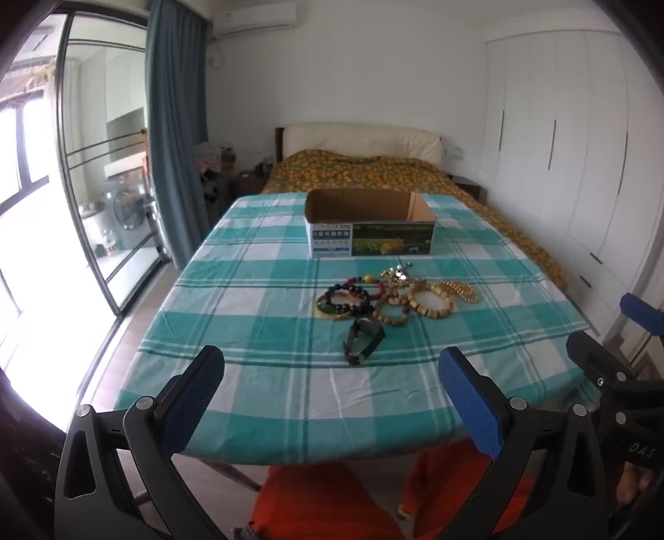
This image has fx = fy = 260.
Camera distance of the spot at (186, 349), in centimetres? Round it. Relative to the camera, the spot at (186, 349) sits at a depth of 33 centimetres.
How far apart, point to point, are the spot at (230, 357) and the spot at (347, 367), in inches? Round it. The vector from the spot at (230, 357) to the spot at (347, 367) has a length of 6 inches.
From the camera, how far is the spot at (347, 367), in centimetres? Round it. Seen from the camera, the spot at (347, 367) lies at a depth of 32 centimetres.
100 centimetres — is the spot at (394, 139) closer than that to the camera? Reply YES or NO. NO
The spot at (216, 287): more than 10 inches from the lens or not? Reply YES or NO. YES
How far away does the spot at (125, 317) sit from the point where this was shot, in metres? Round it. Looking through the camera, the spot at (125, 317) is about 1.37 metres away.
